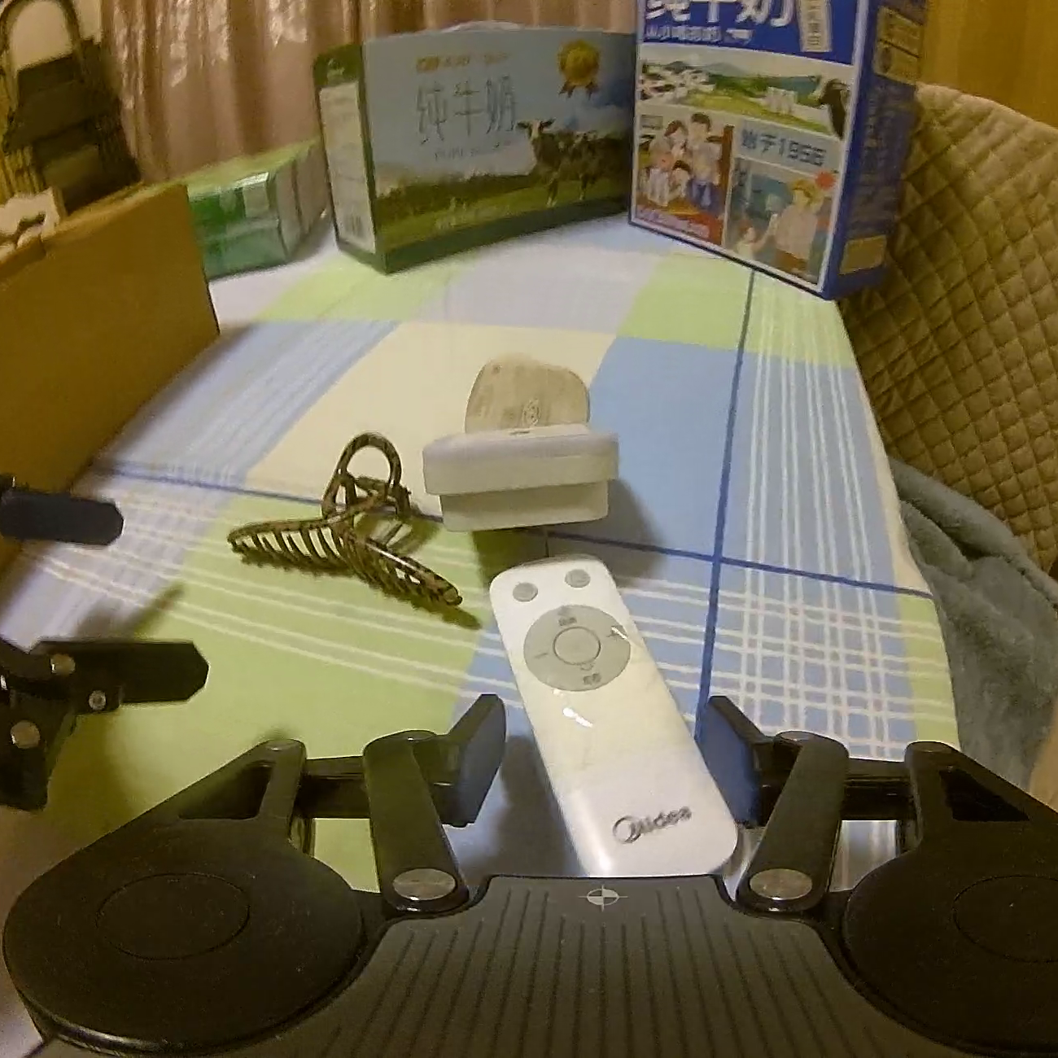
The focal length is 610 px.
[request] Grasp planning: width of the white charger block?
[reply] approximately 1.2 inches
[request] How long do you think the white charger block is?
[reply] approximately 2.4 inches
[request] The grey blanket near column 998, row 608 or the white charger block, which one's closer?
[reply] the white charger block
